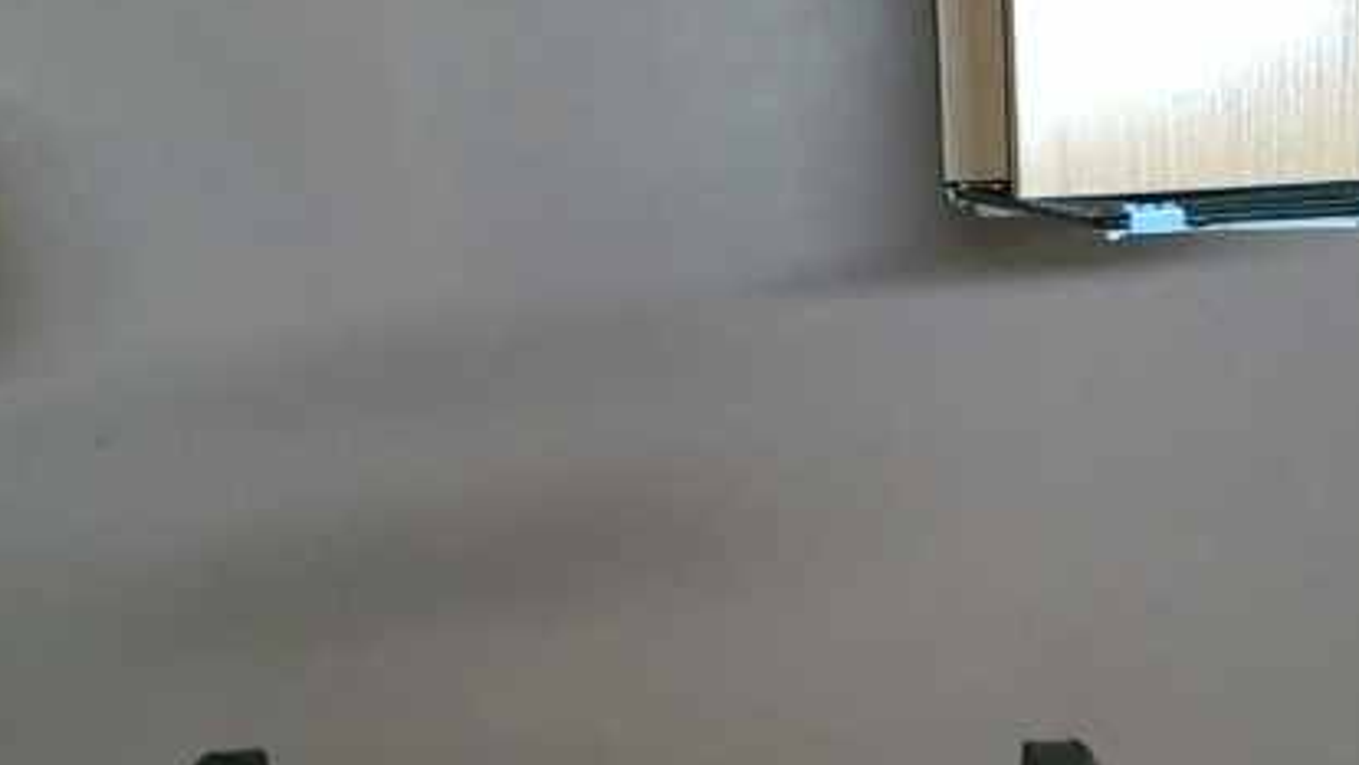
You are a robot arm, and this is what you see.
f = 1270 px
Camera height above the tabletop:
605 mm
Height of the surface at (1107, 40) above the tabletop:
155 mm
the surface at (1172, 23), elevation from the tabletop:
154 mm
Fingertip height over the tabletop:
459 mm
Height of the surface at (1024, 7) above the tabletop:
158 mm
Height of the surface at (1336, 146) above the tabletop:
152 mm
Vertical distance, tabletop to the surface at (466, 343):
0 mm
